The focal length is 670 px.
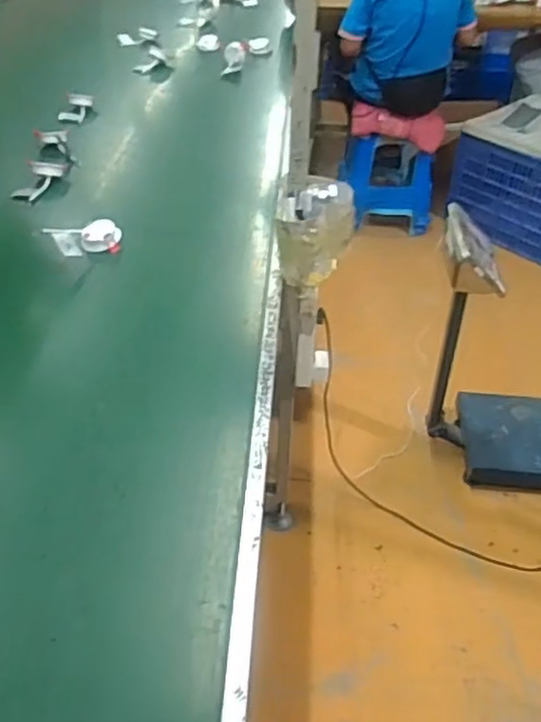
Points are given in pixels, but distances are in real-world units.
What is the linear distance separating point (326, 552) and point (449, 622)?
0.308 meters

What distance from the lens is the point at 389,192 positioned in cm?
276.2

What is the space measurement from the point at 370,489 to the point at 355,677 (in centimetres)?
47.8

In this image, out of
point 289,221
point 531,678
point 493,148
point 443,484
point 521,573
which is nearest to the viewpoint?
point 289,221

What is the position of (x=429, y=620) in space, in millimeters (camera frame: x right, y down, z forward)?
(342, 557, 1442)

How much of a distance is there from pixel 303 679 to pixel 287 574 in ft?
0.804

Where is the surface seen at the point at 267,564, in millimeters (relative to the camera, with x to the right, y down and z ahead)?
(-8, 472, 1550)

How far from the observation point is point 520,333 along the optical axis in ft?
7.642

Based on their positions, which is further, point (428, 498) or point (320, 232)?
point (428, 498)

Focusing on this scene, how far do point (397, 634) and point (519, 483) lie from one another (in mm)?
520

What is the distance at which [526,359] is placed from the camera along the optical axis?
2.338 meters

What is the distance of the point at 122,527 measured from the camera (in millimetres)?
769

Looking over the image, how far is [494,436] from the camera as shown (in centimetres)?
176.0

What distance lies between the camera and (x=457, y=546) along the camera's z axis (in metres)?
1.584

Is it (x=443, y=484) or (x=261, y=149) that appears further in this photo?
(x=261, y=149)

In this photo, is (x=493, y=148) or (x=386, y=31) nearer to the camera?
(x=386, y=31)

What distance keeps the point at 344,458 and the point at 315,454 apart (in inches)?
3.14

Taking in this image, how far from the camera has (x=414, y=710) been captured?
4.277 ft

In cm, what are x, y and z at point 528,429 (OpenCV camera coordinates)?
(67.9, 18.0, 178.2)

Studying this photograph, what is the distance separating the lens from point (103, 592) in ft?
2.318

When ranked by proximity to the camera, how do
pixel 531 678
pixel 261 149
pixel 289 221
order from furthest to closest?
pixel 261 149
pixel 531 678
pixel 289 221

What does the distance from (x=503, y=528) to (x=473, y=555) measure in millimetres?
111

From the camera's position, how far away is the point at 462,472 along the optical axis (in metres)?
1.736
